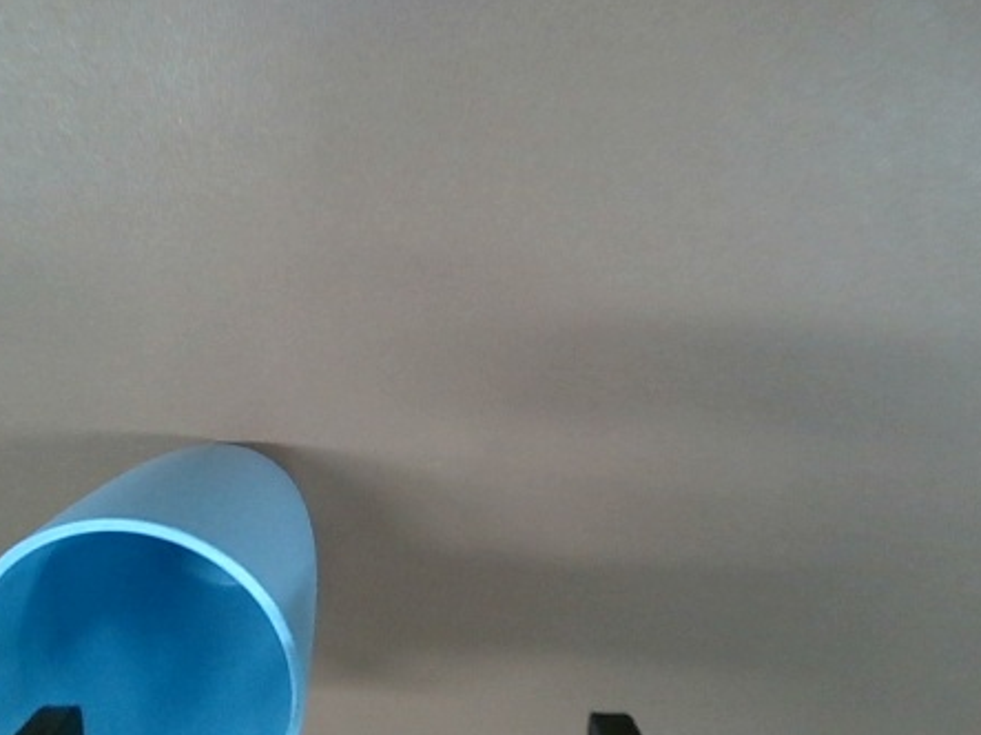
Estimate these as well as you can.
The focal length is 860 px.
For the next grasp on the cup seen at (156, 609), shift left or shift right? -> To grasp the cup seen at (156, 609), the jaws have to slide left.
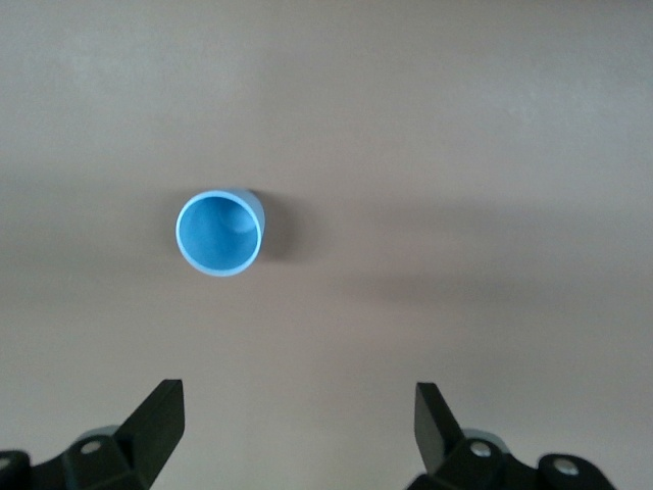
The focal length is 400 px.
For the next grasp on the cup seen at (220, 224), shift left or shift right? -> To grasp the cup seen at (220, 224), the jaws have to slide left.
